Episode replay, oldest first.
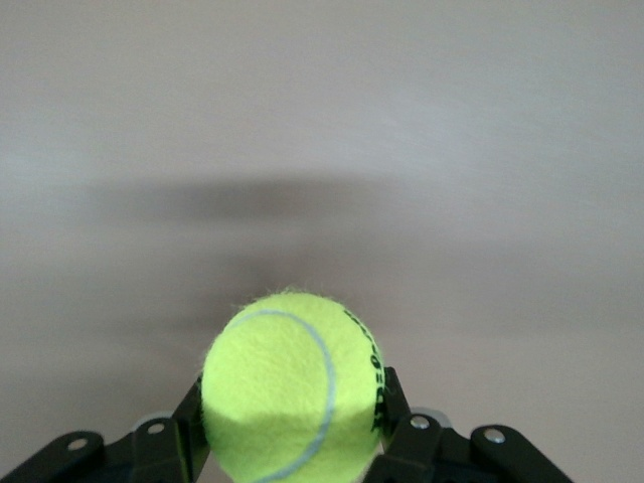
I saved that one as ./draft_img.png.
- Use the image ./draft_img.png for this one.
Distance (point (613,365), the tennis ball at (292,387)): 11.1 inches.
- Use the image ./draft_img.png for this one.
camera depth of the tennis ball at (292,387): 4.6 inches.
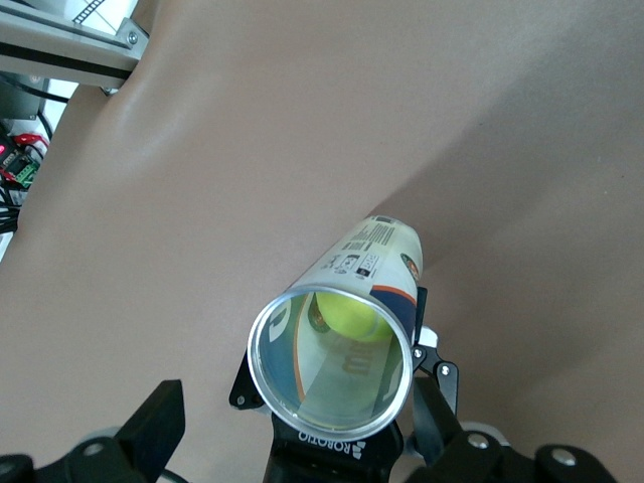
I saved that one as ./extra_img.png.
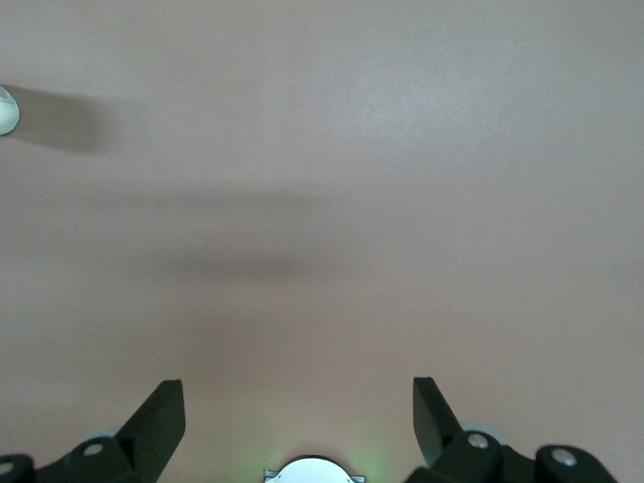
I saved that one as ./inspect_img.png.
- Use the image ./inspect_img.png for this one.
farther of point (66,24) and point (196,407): Point (196,407).
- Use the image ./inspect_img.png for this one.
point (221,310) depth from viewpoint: 25.1 inches.
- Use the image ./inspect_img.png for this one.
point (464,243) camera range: 23.2 inches.
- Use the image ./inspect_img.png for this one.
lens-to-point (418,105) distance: 21.3 inches.
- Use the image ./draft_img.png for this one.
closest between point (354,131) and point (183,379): Point (354,131).
